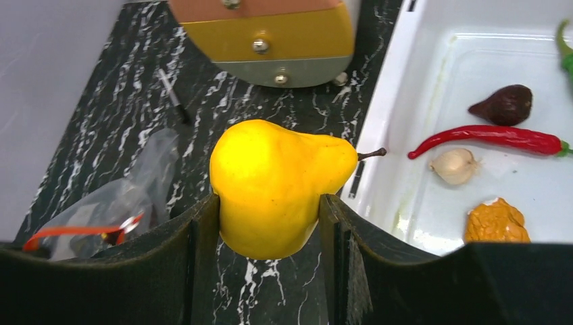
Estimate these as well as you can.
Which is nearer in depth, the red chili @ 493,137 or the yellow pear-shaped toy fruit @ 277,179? From the camera's viewpoint, the closer of the red chili @ 493,137 and the yellow pear-shaped toy fruit @ 277,179 is the yellow pear-shaped toy fruit.
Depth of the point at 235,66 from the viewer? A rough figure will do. Relative to the camera, the point at 235,66 sits at a depth of 0.44 metres.
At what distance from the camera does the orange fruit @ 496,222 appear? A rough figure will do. The orange fruit @ 496,222 appears at a camera distance of 0.32 metres.
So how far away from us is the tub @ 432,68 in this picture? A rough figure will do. The tub @ 432,68 sits 0.42 metres from the camera.
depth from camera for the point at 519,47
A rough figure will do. The distance between the lens and the point at 519,47 is 0.39 metres.
